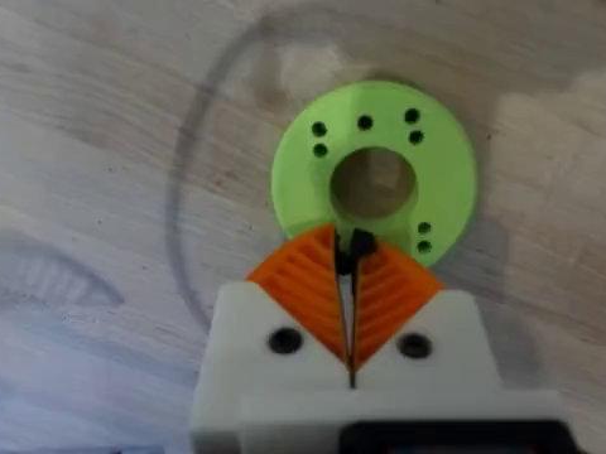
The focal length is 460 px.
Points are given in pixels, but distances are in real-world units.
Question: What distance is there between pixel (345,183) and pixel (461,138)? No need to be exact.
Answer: The distance is about 6 centimetres.

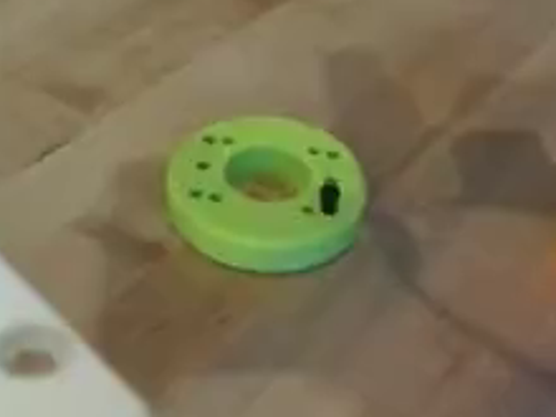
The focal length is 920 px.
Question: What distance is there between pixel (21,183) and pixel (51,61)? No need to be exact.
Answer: The distance is about 10 centimetres.

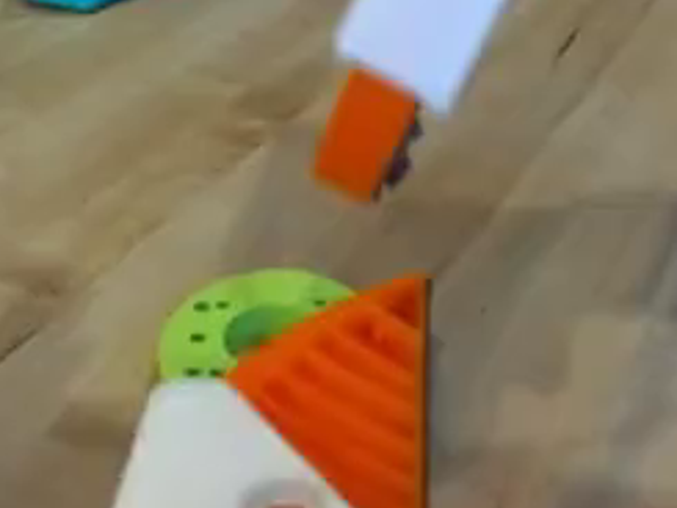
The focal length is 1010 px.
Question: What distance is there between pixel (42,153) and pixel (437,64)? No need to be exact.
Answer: The distance is about 33 centimetres.

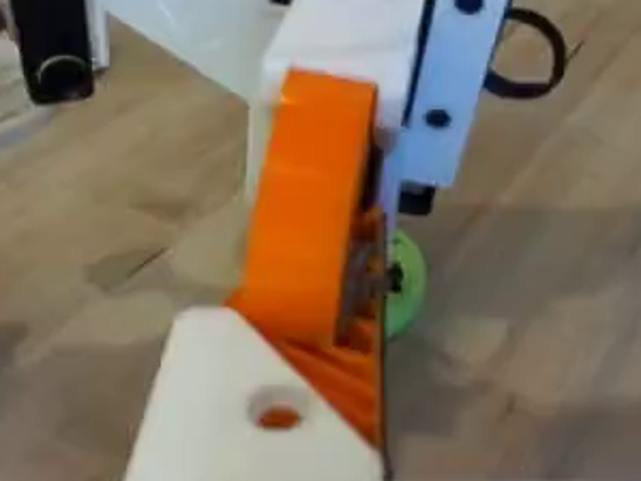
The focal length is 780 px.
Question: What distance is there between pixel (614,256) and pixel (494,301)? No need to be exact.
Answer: The distance is about 8 centimetres.

